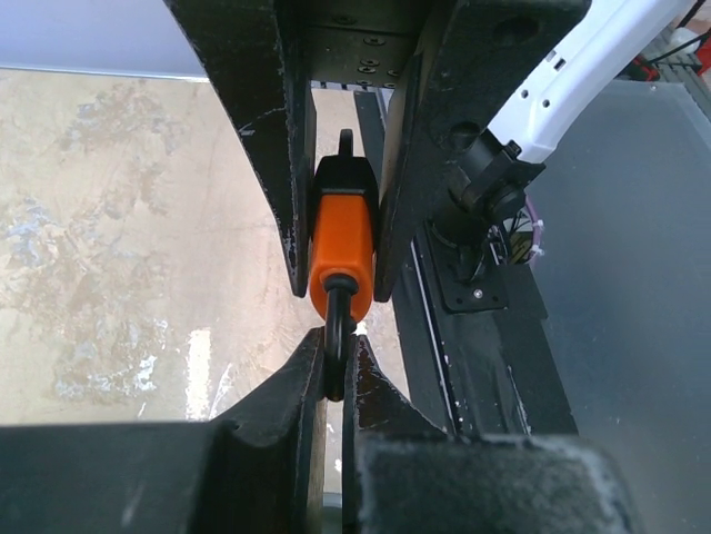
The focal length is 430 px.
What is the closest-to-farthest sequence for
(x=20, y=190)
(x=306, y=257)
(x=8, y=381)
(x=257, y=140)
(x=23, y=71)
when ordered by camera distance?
(x=257, y=140) → (x=306, y=257) → (x=8, y=381) → (x=20, y=190) → (x=23, y=71)

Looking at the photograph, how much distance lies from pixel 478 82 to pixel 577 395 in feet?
1.332

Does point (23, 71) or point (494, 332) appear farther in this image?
point (23, 71)

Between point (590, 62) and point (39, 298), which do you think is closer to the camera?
point (590, 62)

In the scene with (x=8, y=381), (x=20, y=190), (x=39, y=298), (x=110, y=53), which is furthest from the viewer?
(x=110, y=53)

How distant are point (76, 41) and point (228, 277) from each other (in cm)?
38.0

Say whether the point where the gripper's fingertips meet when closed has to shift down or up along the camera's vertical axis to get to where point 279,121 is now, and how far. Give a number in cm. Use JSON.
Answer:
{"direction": "up", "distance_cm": 6.0}

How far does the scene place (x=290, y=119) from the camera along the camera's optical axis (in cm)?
10.4

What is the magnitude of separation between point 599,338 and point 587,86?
10.36 inches

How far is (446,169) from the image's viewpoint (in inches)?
4.53

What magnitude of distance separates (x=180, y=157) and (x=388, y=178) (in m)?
0.418

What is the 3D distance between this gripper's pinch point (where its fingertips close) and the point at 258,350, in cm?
25.9

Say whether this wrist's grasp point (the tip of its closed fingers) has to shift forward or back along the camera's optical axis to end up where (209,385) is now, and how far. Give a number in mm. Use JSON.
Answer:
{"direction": "forward", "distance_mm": 217}

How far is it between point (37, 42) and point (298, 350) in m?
0.627

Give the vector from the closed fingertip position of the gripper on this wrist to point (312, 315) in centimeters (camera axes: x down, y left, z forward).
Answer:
(1.8, 4.0, 26.7)

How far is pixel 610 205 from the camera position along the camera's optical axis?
0.556 meters

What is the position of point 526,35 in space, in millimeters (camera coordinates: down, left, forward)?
(-43, -30, 78)

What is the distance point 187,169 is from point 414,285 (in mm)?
277

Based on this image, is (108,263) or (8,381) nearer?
(8,381)

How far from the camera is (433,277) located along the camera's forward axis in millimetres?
456

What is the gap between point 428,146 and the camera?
109 mm

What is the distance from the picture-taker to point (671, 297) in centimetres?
49.8

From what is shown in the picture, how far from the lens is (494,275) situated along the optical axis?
18.21 inches

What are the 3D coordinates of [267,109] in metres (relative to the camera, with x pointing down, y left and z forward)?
(-0.037, 0.022, 0.100)

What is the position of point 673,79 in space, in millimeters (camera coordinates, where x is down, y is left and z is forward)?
(-331, -541, 744)

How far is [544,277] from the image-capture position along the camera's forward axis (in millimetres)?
479

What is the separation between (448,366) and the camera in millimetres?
411
